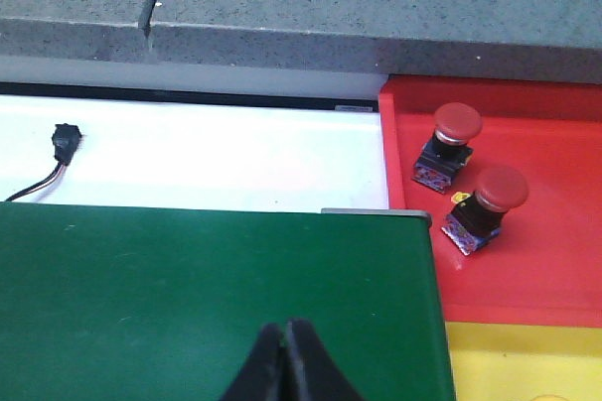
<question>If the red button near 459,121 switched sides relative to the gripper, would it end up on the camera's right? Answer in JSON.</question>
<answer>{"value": "no"}</answer>
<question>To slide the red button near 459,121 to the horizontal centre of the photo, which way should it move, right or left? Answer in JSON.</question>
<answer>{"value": "left"}</answer>
